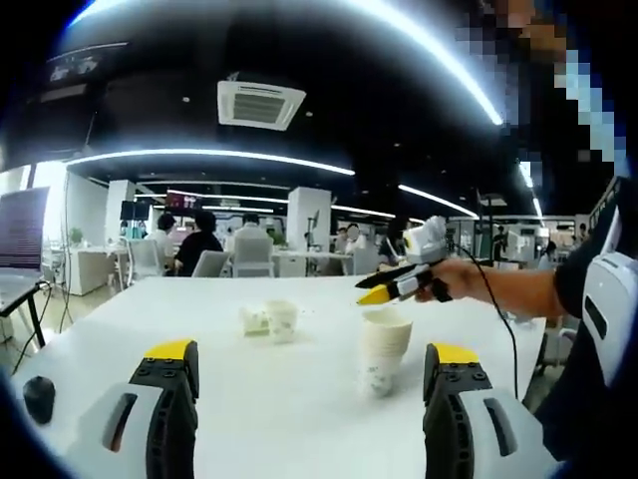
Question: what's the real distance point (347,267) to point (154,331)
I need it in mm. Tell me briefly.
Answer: A string stretched from point (347,267) to point (154,331) would measure 3221 mm.

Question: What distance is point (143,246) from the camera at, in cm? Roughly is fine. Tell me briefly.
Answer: The depth of point (143,246) is 172 cm.

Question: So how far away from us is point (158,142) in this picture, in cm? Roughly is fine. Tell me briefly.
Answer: The z-distance from the camera to point (158,142) is 276 cm.

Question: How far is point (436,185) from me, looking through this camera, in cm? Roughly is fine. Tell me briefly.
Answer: The camera is separated from point (436,185) by 434 cm.

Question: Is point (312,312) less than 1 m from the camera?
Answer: Yes

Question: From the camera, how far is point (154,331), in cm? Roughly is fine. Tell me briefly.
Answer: Along the camera's viewing axis, point (154,331) is 36 cm out.

